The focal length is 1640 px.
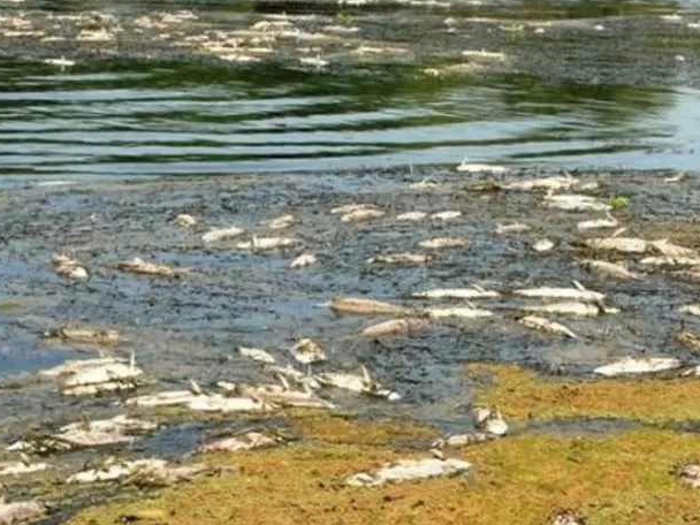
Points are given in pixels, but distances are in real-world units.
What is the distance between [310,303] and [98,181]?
23.9 ft

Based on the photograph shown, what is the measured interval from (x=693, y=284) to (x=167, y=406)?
689 cm

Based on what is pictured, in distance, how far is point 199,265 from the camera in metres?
17.8

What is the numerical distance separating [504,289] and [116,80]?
18.6 m

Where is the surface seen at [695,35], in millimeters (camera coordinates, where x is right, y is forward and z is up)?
(10227, 48891, 6728)

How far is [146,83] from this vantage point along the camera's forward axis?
33.5 m

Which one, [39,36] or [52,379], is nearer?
[52,379]

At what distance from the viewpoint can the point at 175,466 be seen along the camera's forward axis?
1121 centimetres

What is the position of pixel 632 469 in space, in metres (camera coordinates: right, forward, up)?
(1.94, 11.35, -1.42)

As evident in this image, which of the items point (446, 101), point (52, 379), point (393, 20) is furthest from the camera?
point (393, 20)

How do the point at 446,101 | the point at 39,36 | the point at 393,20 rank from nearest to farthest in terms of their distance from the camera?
the point at 446,101 < the point at 39,36 < the point at 393,20

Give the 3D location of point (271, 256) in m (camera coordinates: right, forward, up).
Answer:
(-0.88, 18.25, 0.07)

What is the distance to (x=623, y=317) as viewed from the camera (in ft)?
52.8

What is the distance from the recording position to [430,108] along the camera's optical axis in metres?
31.6

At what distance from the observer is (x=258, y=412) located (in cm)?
1267

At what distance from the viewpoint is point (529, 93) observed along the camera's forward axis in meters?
34.0

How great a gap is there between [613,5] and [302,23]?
55.0 feet

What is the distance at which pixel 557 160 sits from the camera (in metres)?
26.4

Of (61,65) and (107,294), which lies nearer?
(107,294)

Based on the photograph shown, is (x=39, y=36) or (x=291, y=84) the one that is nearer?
(x=291, y=84)

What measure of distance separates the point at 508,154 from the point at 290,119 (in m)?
4.74

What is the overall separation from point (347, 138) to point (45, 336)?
13.4m

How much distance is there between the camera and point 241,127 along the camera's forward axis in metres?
28.7
